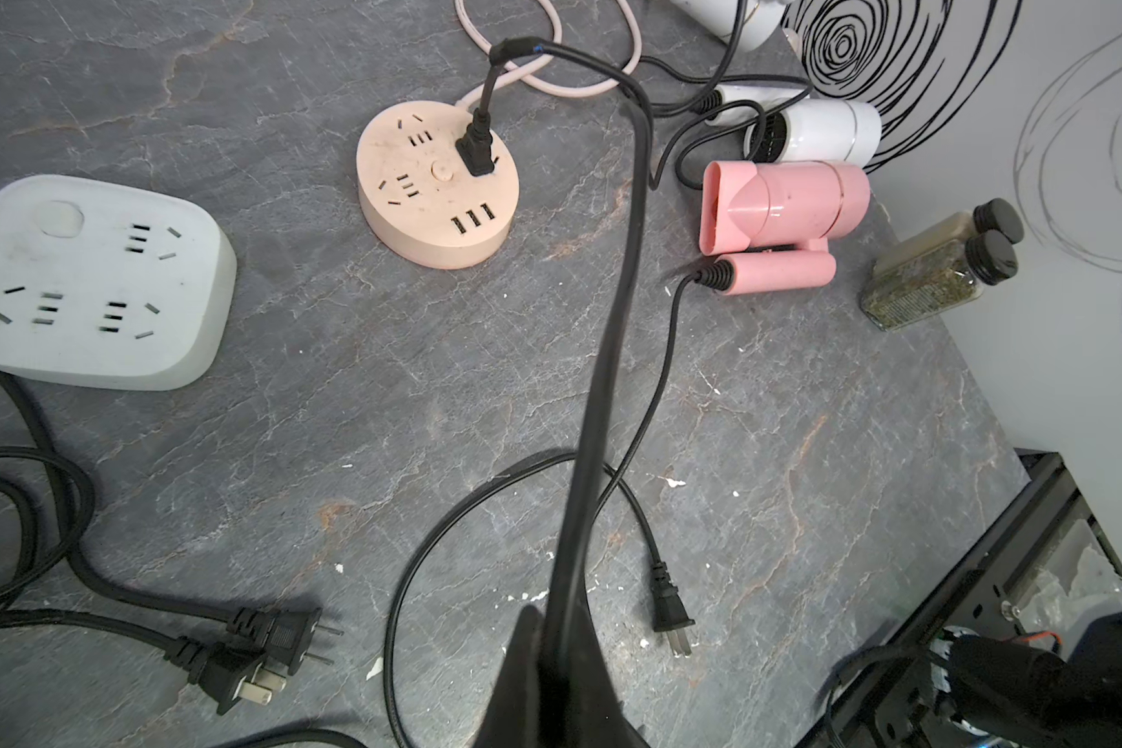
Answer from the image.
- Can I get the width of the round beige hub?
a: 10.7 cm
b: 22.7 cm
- a
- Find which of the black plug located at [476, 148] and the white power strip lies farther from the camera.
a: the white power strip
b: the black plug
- b
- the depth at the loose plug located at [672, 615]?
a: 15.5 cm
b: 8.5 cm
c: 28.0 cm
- c
